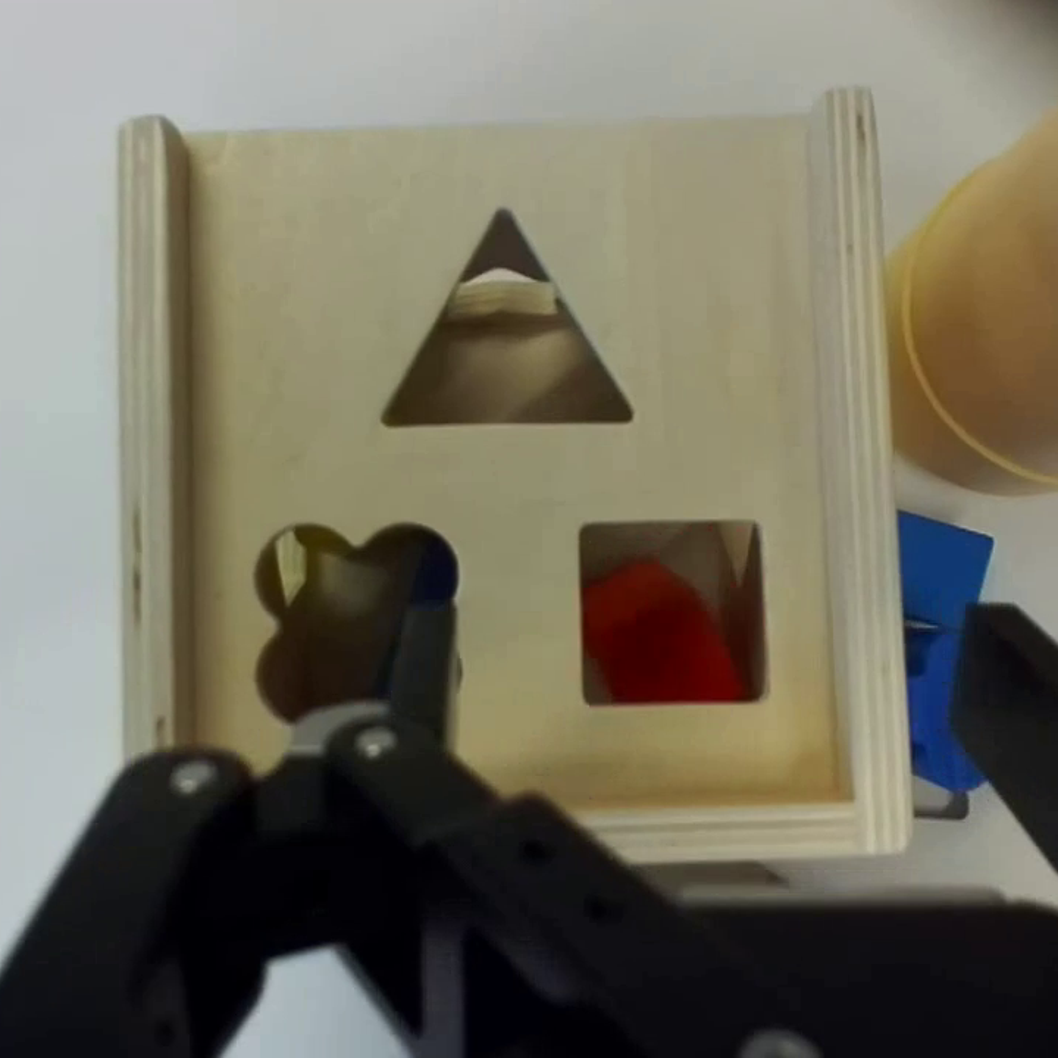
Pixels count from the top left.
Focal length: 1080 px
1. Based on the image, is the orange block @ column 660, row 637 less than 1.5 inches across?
Yes.
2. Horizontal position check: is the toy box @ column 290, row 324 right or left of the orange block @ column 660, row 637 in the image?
left
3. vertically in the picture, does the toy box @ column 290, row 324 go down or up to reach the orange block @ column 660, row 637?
down
